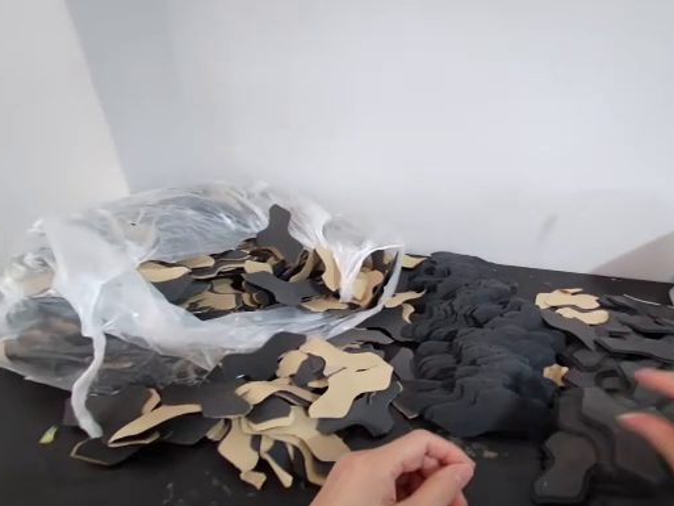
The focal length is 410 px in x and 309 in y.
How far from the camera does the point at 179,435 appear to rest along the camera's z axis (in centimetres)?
35.8

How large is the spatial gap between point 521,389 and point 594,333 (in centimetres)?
16.5

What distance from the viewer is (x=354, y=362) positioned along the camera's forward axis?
41.6 centimetres

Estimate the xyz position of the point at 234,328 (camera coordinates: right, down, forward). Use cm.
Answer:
(-9.0, 9.2, 40.5)

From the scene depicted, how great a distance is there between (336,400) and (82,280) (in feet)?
0.795

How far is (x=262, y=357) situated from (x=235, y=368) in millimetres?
28

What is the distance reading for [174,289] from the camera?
1.328ft

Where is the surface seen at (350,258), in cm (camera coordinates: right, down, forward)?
(1.8, 0.8, 47.0)

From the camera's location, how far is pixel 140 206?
0.466 m

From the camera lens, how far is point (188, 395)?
14.86 inches

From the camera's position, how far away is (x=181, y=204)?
0.492 meters

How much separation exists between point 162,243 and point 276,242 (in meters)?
0.134

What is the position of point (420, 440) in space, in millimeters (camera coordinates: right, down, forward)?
(55, 161, 265)

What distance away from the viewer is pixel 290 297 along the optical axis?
18.34 inches

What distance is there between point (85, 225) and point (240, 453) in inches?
11.69

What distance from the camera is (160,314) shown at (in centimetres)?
36.0

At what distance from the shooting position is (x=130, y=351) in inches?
15.44
